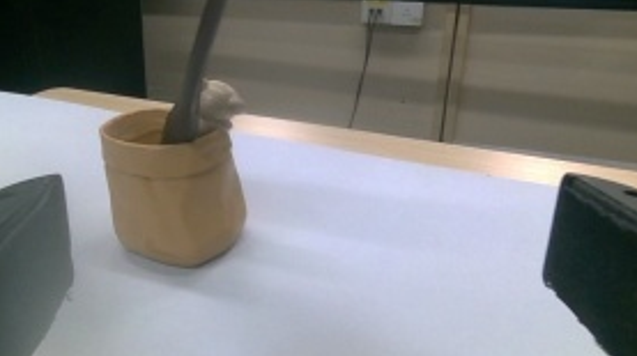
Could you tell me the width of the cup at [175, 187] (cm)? 7.6
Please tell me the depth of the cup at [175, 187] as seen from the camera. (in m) 0.275
